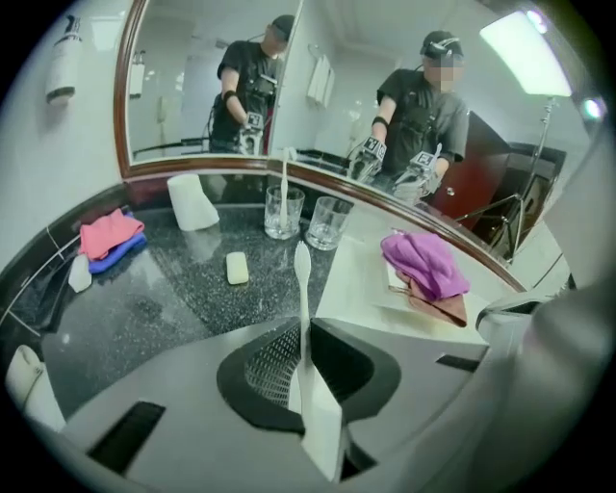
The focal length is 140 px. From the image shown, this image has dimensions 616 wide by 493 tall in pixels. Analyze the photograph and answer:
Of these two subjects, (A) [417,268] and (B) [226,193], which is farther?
(B) [226,193]

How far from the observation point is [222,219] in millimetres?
319

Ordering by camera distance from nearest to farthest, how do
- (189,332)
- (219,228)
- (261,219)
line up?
(189,332), (219,228), (261,219)

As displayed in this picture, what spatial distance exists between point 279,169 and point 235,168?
0.359 feet

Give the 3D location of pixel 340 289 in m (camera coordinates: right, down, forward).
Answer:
(0.062, 0.081, 0.243)

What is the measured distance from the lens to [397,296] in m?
0.192

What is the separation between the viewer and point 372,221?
12.78 inches

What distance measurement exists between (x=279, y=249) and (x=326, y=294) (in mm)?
125

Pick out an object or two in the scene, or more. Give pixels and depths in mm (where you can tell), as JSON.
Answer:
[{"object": "white toothbrush", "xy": [303, 274]}, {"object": "black granite counter", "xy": [165, 299]}, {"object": "purple towel", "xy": [428, 265], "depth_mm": 200}]

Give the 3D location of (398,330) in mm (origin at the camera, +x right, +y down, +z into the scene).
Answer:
(158, 148, 196)

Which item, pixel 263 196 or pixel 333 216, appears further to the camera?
pixel 263 196

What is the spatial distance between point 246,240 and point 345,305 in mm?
223

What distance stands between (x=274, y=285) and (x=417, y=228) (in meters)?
0.329

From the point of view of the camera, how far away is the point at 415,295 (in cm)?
18.5

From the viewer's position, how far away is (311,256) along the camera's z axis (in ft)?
0.950

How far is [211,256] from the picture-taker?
23.3 cm

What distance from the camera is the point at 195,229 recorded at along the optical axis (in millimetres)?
270

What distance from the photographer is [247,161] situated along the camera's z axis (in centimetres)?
31.2
